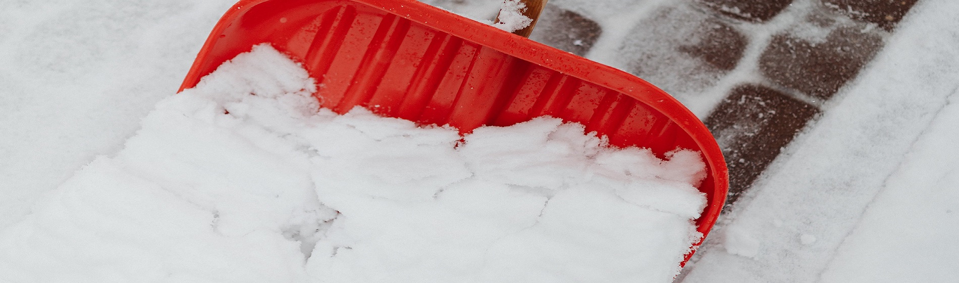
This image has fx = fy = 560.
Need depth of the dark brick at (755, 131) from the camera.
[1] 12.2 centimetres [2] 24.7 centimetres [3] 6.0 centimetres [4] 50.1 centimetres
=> 4
